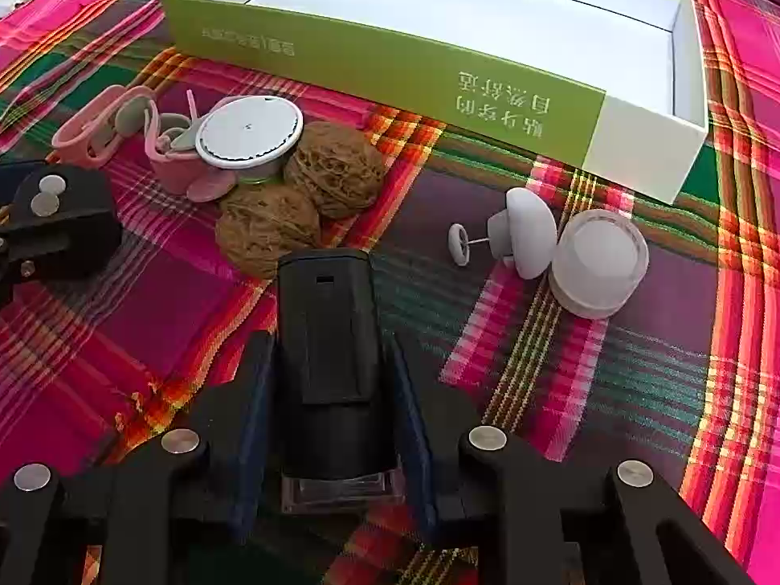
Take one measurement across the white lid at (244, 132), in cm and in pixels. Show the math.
Actual size ≈ 3.3 cm
Opposite edges: (197, 149), (301, 114)
Apparent size = √((301 - 197)² + (149 - 114)²) = 110 px
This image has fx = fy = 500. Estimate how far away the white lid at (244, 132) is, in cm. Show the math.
Distance = focal length · actual size / apparent size = 500 · 3.3 / 110 = 15.0 cm
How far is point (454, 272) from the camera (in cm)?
14.2
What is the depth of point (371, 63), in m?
0.181
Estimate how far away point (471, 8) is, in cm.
24.1
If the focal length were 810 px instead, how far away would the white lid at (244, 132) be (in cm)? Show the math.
Distance = focal length · actual size / apparent size = 810 · 3.3 / 110 = 24.3 cm
